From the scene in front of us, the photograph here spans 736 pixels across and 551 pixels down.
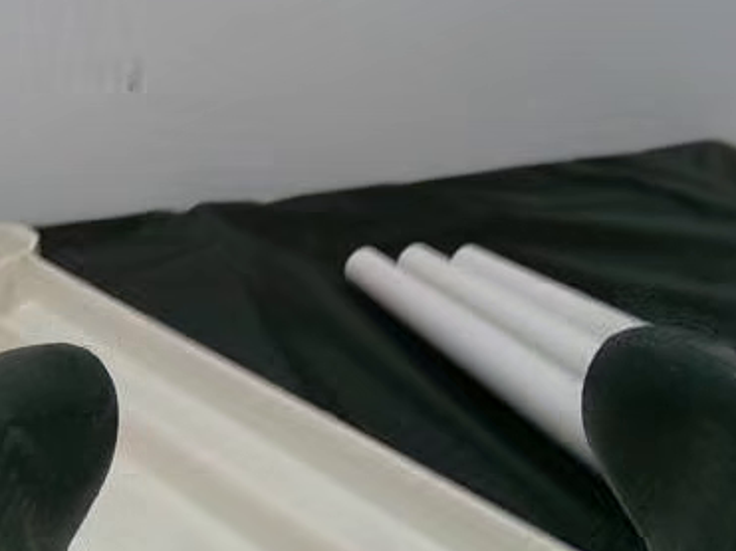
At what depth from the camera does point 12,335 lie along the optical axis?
43.0 cm

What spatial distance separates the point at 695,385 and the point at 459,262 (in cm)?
46.6

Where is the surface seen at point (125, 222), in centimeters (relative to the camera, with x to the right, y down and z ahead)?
(-17.3, -3.8, 56.5)

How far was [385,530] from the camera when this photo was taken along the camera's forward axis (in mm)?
345

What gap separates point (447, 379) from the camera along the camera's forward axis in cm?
46.6

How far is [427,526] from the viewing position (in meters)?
0.340

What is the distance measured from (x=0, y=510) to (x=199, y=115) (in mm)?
522

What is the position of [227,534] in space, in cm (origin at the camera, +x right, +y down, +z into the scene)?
(-6.3, 11.6, 35.3)

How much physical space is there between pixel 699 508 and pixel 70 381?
0.067 m

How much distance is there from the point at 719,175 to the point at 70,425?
866 mm

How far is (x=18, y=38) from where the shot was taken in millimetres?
472

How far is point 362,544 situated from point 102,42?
0.349 m

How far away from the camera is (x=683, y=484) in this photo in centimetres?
8.5

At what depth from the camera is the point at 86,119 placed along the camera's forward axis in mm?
519

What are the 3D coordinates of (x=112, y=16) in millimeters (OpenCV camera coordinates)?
(-160, -162, 497)

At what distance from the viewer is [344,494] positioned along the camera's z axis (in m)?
0.363

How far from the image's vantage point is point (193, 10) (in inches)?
20.63

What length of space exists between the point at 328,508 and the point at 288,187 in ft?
1.085
